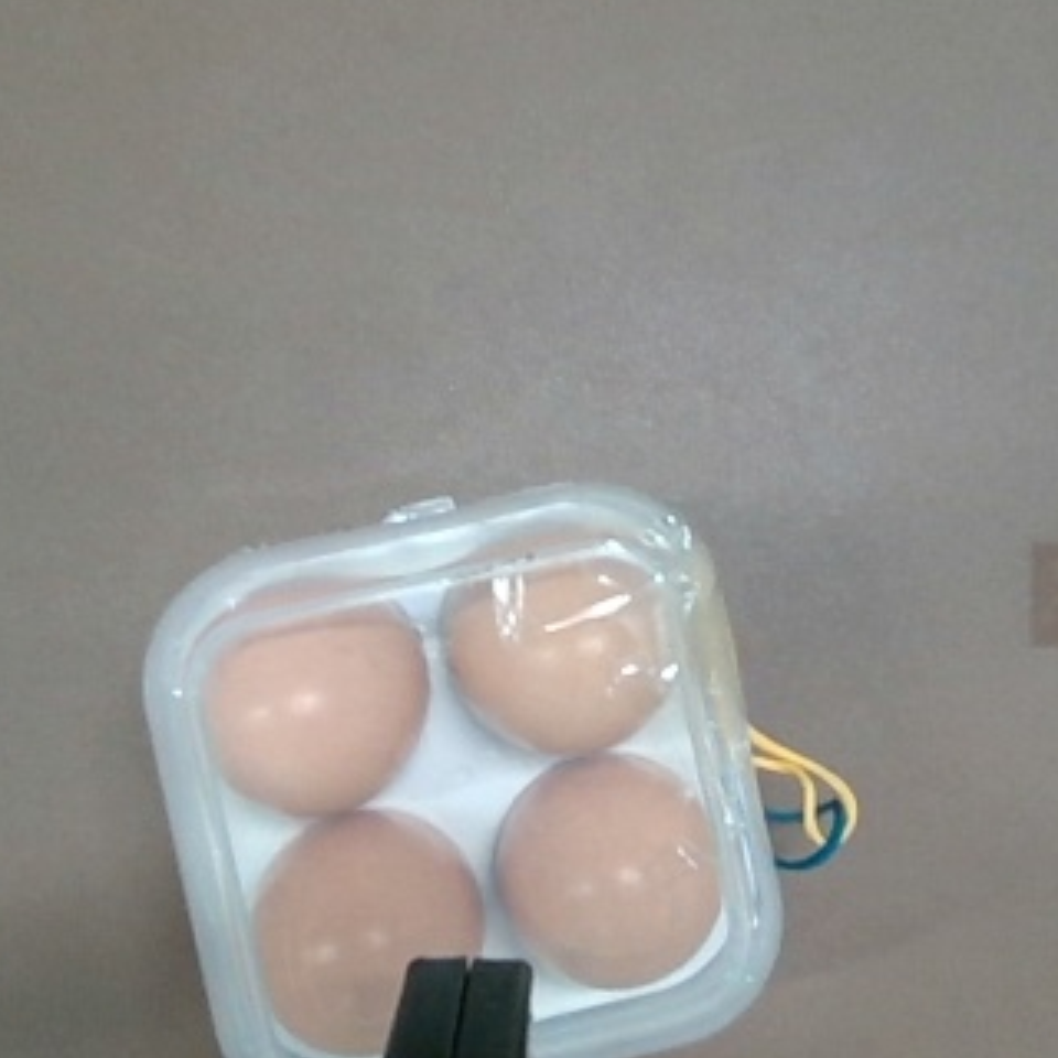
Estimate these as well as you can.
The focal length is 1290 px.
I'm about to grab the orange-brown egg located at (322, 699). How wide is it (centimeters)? That'd be about 4.0 cm.
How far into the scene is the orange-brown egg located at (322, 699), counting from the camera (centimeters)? It's about 22.4 cm away.
